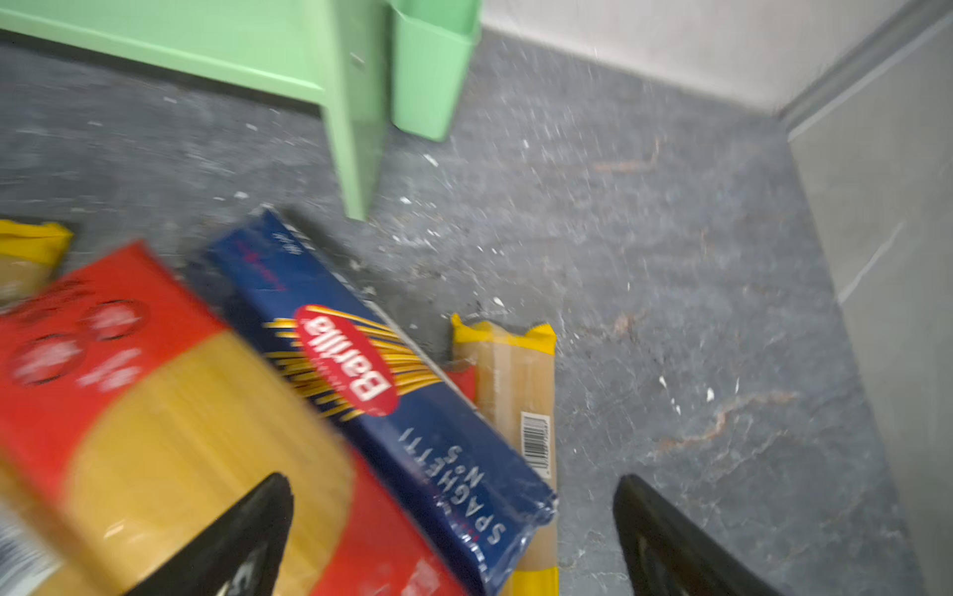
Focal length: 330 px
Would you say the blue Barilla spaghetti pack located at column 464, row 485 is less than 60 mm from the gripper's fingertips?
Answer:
no
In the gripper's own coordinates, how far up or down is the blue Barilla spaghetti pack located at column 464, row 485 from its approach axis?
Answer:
down: 75 mm
